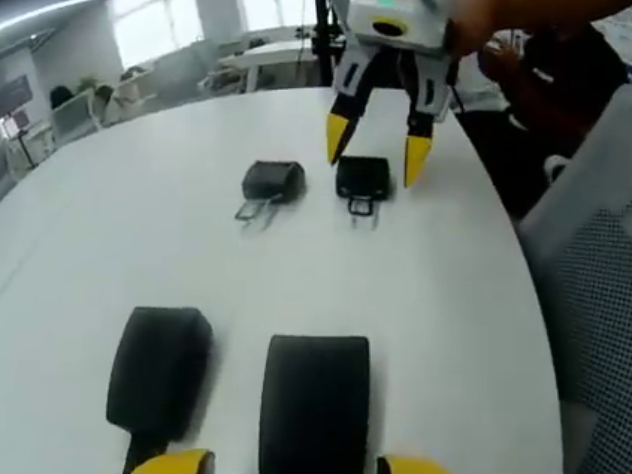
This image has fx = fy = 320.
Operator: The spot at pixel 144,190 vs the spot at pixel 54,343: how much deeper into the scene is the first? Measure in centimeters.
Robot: ~16.7 centimeters
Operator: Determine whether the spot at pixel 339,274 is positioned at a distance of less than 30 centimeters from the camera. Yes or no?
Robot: yes
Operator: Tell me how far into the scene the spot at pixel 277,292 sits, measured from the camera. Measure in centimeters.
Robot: ~21.1 centimeters
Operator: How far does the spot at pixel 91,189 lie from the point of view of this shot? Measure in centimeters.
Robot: ~39.5 centimeters
